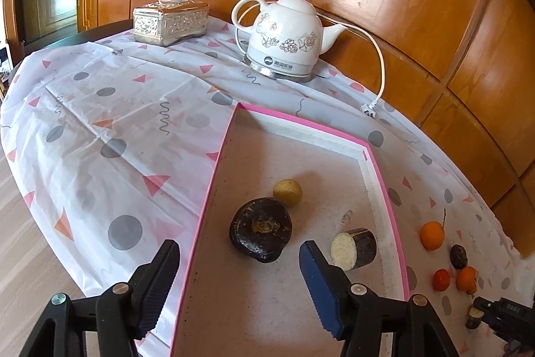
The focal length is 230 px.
distance camera the small yellow fruit near (286, 190)
Measure in centimeters. A rough figure will do. Return JSON. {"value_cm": 20}
distance camera the white kettle near (288, 35)
Measure in centimeters. A rough figure will do. Return JSON. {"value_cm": 34}
distance camera the silver tissue box near (165, 22)
Measure in centimeters. A rough figure will do. Return JSON. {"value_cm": 39}
distance camera the dark wrinkled fruit near (261, 225)
Measure in centimeters. A rough figure will do. Return JSON. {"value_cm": 16}
distance camera the pink-rimmed tray near (251, 341)
Measure in centimeters. A rough figure will do. Return JSON. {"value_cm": 13}
Tell me if the dark wrinkled fruit near (261, 225) would slide into a 8 centimetres opening without touching the sides. Return JSON. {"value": true}
If you stretched a string from the pink-rimmed tray near (251, 341) straight to the dark wrinkled fruit near (261, 225), how long would it be? Measure in centimeters. A rough figure will do. Return JSON. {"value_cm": 9}
How far off is the white kettle near (288, 35) from the small yellow fruit near (286, 190)? Measure in centimeters. A rough figure will do. Return JSON. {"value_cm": 31}
